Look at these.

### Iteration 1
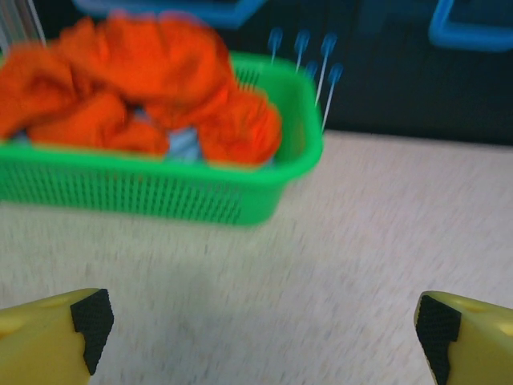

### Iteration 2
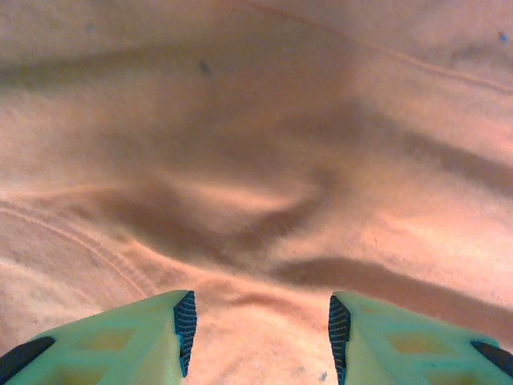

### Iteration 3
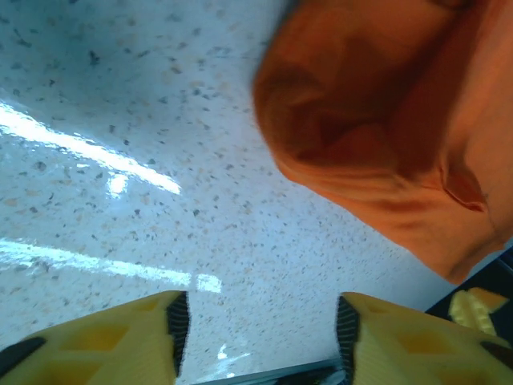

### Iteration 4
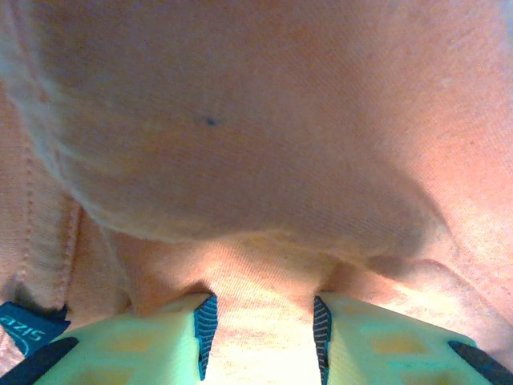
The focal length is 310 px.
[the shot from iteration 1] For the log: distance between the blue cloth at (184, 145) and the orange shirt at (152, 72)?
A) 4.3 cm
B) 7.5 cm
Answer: B)
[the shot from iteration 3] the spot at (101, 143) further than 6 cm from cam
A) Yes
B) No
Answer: A)
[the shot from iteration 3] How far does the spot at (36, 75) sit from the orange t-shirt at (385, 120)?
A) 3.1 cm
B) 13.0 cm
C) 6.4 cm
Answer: B)
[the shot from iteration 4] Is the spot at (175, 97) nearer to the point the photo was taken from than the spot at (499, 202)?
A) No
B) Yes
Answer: B)
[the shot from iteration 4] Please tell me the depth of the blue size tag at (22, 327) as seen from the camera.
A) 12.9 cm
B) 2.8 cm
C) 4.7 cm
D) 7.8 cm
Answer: D)
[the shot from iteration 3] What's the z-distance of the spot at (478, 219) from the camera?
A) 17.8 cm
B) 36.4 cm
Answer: B)
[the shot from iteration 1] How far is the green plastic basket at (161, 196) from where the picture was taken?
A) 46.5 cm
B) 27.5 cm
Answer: B)
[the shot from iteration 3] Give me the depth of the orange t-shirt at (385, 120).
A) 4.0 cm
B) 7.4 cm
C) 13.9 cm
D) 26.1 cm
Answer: C)
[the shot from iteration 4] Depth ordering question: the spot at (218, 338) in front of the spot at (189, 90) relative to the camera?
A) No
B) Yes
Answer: A)
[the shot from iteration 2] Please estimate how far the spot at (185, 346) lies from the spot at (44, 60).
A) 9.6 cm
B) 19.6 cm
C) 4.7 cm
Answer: A)
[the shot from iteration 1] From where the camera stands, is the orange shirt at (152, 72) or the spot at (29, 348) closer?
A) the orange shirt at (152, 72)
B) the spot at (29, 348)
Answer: B)
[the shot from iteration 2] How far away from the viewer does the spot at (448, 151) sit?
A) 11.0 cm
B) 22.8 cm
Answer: A)
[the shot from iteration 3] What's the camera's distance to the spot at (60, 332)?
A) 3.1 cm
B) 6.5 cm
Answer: B)
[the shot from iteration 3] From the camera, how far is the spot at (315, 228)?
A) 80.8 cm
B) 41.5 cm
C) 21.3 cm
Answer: C)
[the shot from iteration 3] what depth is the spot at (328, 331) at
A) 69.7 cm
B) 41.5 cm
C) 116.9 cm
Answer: B)
